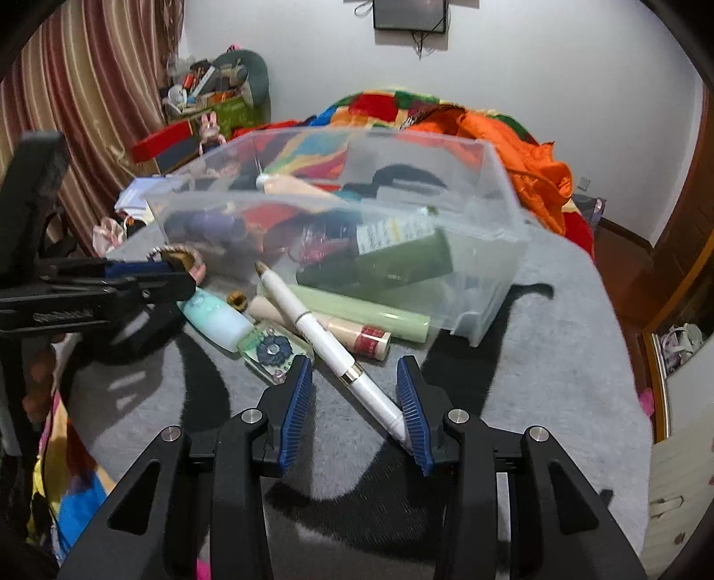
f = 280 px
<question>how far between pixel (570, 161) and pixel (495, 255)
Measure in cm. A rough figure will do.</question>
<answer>191 cm</answer>
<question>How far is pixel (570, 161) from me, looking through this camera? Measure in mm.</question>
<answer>1179 mm</answer>
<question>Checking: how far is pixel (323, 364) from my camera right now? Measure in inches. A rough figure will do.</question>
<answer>6 in</answer>
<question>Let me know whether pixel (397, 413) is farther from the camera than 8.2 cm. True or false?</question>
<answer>true</answer>
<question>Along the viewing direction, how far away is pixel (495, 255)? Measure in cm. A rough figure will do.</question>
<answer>10 cm</answer>
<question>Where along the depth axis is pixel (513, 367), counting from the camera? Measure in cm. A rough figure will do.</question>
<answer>13 cm</answer>
